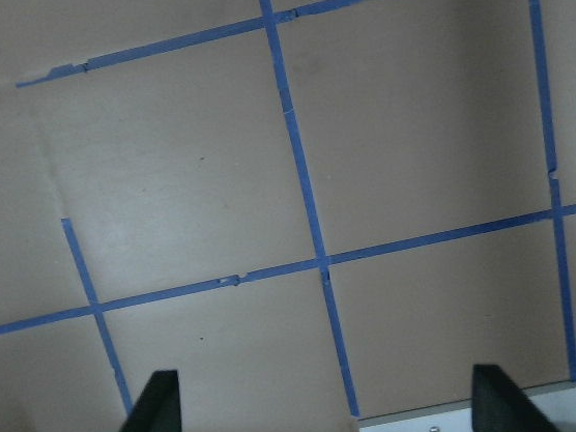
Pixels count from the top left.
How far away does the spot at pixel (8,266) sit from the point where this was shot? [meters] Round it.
0.51 m
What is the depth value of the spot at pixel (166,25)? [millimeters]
441 mm
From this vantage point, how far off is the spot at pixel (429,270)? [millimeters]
498 mm
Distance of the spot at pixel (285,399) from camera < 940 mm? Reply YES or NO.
YES
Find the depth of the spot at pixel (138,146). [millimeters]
471 mm
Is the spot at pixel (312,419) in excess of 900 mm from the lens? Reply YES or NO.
NO
